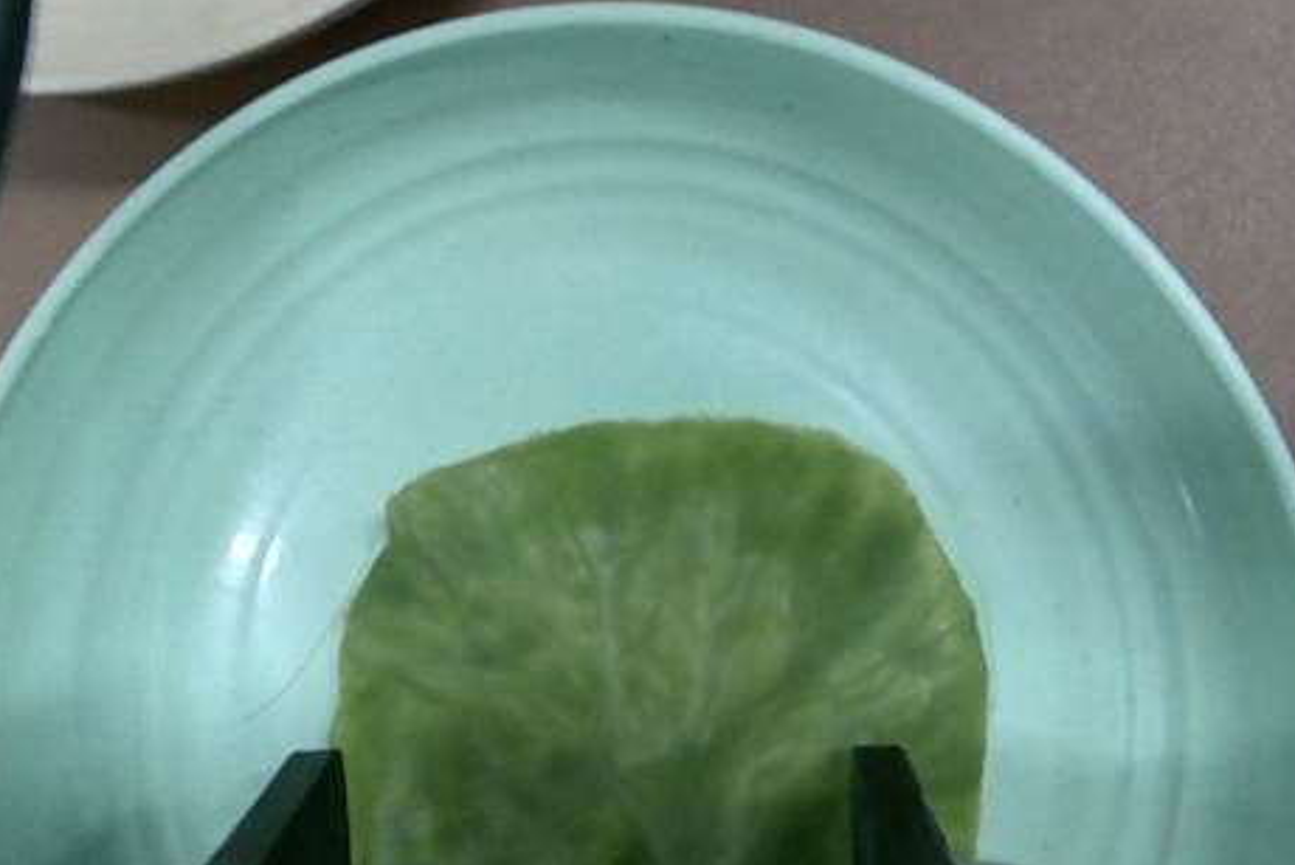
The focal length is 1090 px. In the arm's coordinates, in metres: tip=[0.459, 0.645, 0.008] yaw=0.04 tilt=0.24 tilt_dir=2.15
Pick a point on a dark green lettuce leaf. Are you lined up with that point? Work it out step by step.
Dark green lettuce leaf: at (651, 660)
Where the gripper would land: (599, 778)
Gap right in the picture ≈ 0.009 m
Gap up in the picture ≈ 0.019 m
Picture right, in the arm's axes = (cos(yaw), sin(yaw)) = (cos(0.04), sin(0.04)) = (0.999, 0.040)
Picture up, in the arm's axes = (-sin(yaw), cos(yaw)) = (-0.040, 0.999)
Move = gap right × picture right + gap up × picture up = 0.009 × (0.999, 0.040) + 0.019 × (-0.040, 0.999) = (0.008, 0.019) m
Target = tip + move = (0.459, 0.645) + (0.008, 0.019) = (0.467, 0.664) m
Length of the move = √(0.008² + 0.019²) = 0.021 m
Lined up (within 0.02 m)? 0.021 ≥ 0.02, so no
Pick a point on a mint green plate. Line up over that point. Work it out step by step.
Mint green plate: at (609, 209)
Where the gripper would land: (599, 778)
Gap right in the picture ≈ 0.003 m
Gap up in the picture ≈ 0.086 m
Picture right, in the arm's axes = (cos(yaw), sin(yaw)) = (cos(0.04), sin(0.04)) = (0.999, 0.040)
Picture up, in the arm's axes = (-sin(yaw), cos(yaw)) = (-0.040, 0.999)
Move = gap right × picture right + gap up × picture up = 0.003 × (0.999, 0.040) + 0.086 × (-0.040, 0.999) = (0.000, 0.086) m
Target = tip + move = (0.459, 0.645) + (0.000, 0.086) = (0.459, 0.731) m
Length of the move = √(0.000² + 0.086²) = 0.086 m
Lined up already (within 0.02 m)? 0.086 ≥ 0.02, so no
